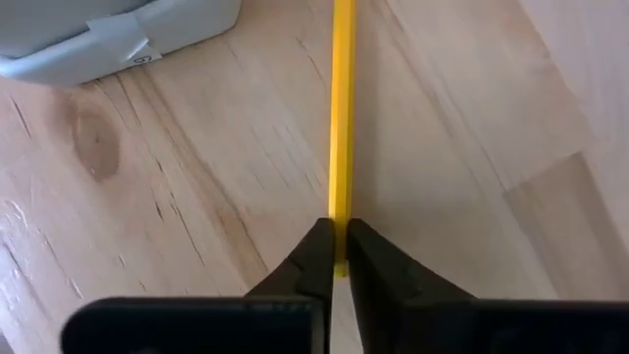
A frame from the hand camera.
What is the distance between the camera and the point at [609, 56]? 4.3 in.
What's the distance from my viewpoint to the point at [219, 111]? 4.5 in.
Could you check which is nearer to the camera, the point at [418, 220] or the point at [113, 39]? The point at [113, 39].
Please compute the straight-line distance between the point at [113, 39] and the point at [418, 220]. 4.4 in.
Give me the range from the camera to the point at [184, 116]. 4.5 in.
Distance from the point at [609, 56] to the point at [374, 212]? 3.8 in.
